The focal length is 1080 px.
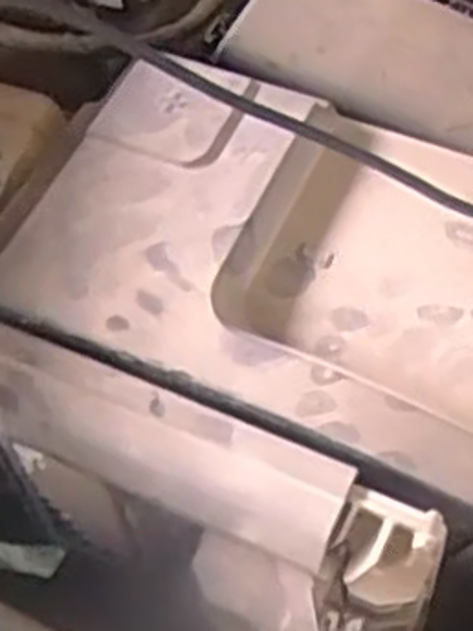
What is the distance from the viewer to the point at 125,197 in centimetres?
59.9

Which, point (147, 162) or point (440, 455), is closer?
point (440, 455)

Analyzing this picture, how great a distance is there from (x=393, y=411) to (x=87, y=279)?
0.17m

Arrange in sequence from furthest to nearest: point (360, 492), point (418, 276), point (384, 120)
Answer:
point (384, 120), point (418, 276), point (360, 492)

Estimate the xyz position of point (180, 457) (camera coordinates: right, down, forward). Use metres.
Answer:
(-0.026, 0.067, 0.531)

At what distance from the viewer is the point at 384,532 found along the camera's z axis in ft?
1.67

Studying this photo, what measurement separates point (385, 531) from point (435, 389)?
7.8 centimetres

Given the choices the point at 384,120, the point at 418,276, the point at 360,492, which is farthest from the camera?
the point at 384,120

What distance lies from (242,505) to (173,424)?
53 millimetres

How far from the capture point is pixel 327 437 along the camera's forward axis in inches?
20.54

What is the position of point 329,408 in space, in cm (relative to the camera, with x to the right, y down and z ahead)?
(4.5, 4.4, 52.6)

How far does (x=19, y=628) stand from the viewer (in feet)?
1.69

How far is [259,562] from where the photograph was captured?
20.66 inches

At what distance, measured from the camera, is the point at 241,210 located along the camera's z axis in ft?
1.92

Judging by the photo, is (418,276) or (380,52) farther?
(380,52)

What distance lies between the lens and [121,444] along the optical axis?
0.53m

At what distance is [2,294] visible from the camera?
0.56 m

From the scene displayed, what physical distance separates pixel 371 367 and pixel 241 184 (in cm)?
12.6

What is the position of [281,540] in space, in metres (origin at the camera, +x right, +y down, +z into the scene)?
(0.021, 0.103, 0.513)

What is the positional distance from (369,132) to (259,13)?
121mm

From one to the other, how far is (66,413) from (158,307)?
69 millimetres

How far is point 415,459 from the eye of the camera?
1.706 feet
